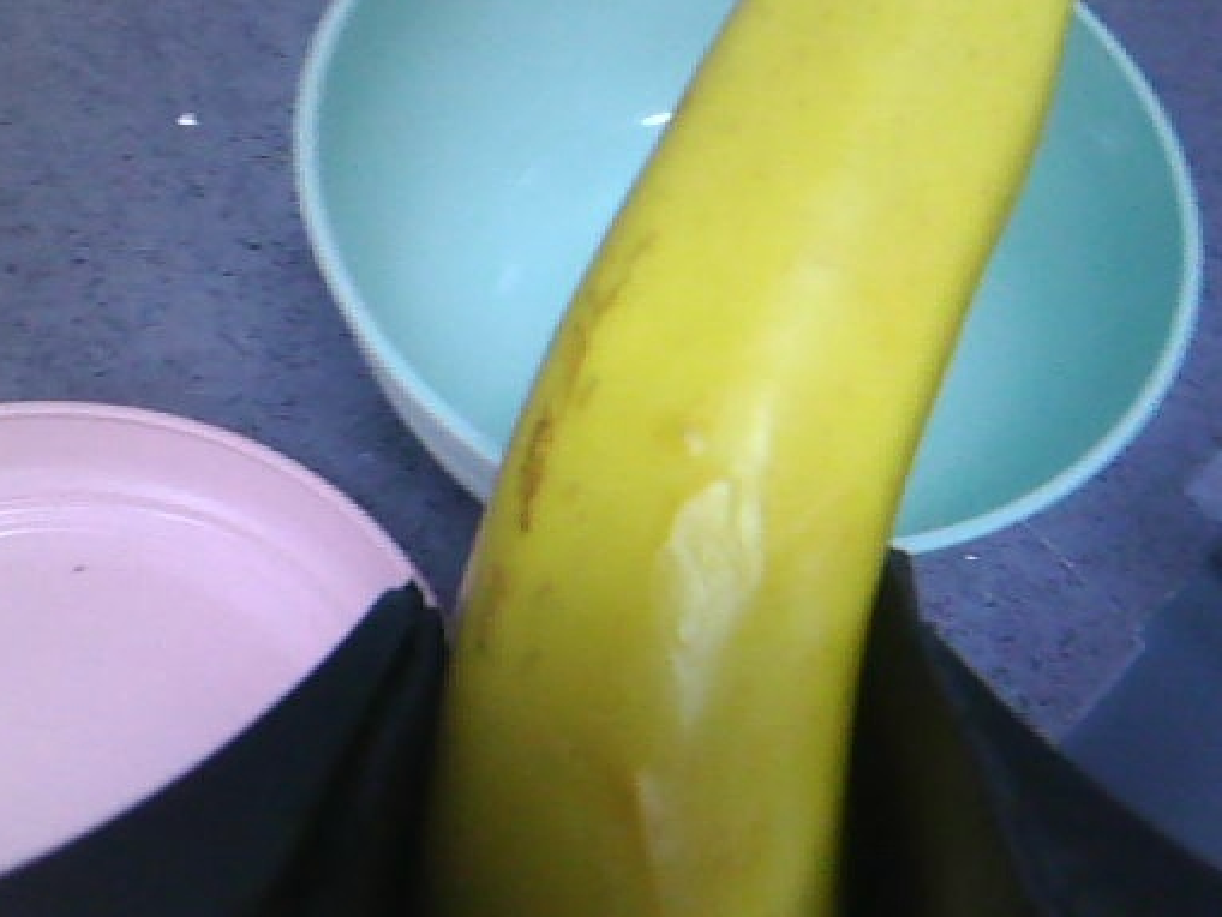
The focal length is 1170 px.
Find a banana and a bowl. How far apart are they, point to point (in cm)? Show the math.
Banana: at (635, 822), depth ~ 9.5 cm
Bowl: at (502, 61), depth ~ 31.1 cm
Gap across the image ~ 13.3 cm
Depth gap = 31.1 - 9.5 = 21.6 cm
Total distance = sqrt(gap across the image**2 + depth gap**2) = sqrt(13.3**2 + 21.6**2) = 25.4 cm
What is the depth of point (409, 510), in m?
0.301
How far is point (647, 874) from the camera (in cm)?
9.5
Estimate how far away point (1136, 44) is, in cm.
44.3
